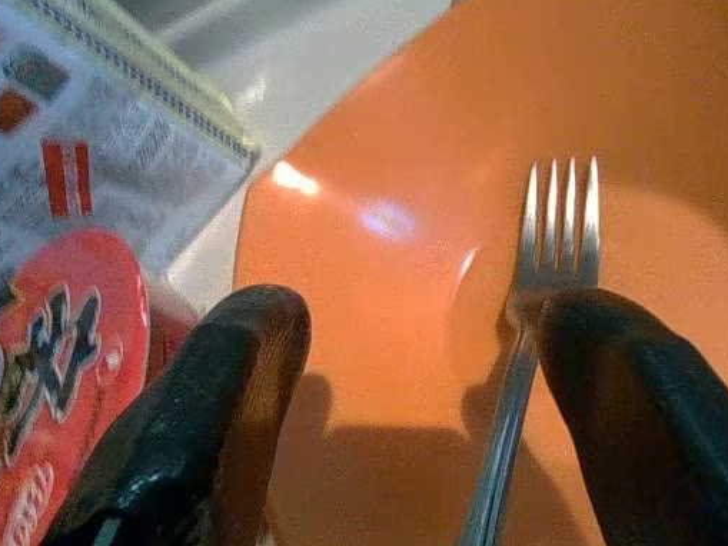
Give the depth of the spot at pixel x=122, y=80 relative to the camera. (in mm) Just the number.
243
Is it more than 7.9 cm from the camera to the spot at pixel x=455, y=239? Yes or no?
yes
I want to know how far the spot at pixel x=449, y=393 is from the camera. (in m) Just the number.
0.181
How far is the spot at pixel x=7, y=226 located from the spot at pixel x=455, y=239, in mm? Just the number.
194
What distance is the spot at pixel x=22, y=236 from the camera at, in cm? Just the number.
25.8
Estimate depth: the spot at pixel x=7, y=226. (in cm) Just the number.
25.2
